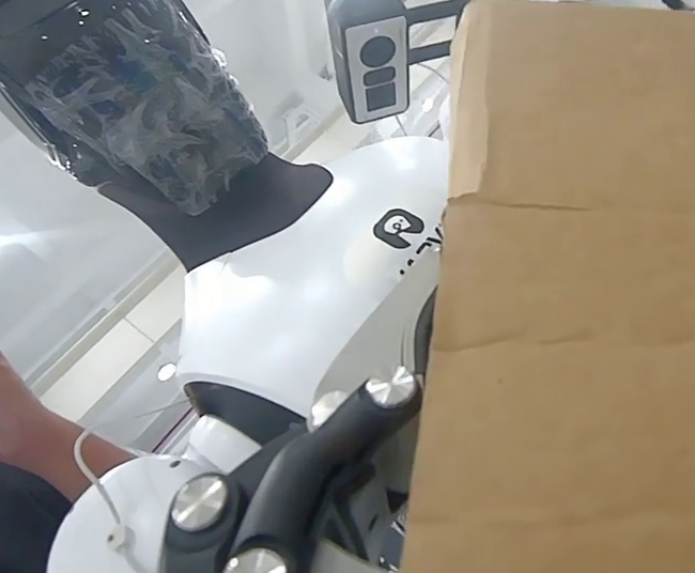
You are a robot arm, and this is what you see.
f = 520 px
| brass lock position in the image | Not in frame. |
| cardboard pixel | (676, 449) |
| the spot at (565, 449) depth from viewpoint (inches) | 2.4 |
| estimated depth of the spot at (17, 5) (inches) | 14.4 |
